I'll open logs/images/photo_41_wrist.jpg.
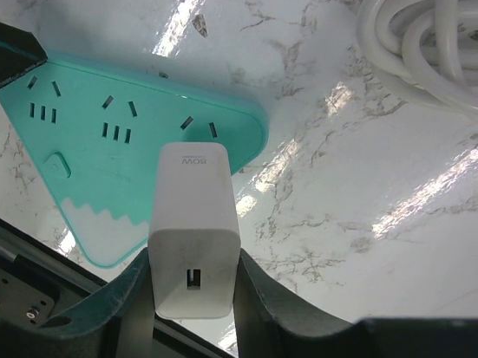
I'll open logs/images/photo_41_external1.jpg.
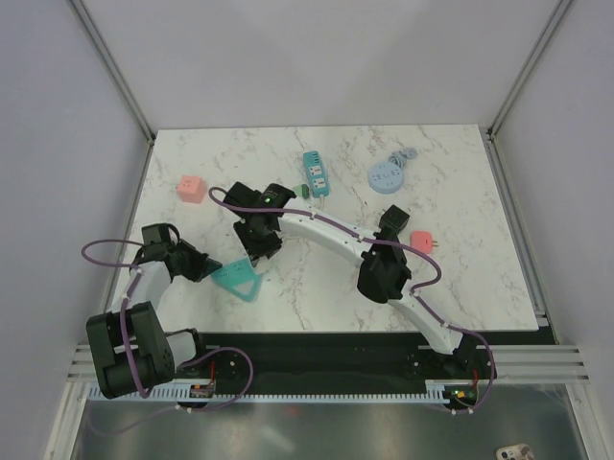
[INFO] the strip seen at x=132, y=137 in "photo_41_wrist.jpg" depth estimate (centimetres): 17.4
